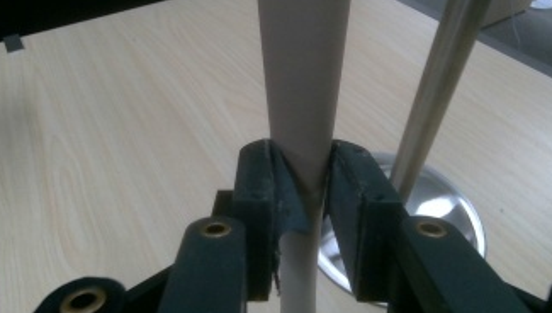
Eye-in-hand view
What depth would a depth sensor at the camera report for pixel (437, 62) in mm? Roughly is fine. Its depth is about 194 mm.
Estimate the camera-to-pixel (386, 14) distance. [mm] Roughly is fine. It's roughly 558 mm from the lens.
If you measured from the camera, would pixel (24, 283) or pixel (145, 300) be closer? Pixel (145, 300) is closest.
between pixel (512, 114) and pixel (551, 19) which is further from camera Pixel (551, 19) is the farther one.
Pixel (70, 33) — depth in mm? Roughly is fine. 502 mm.
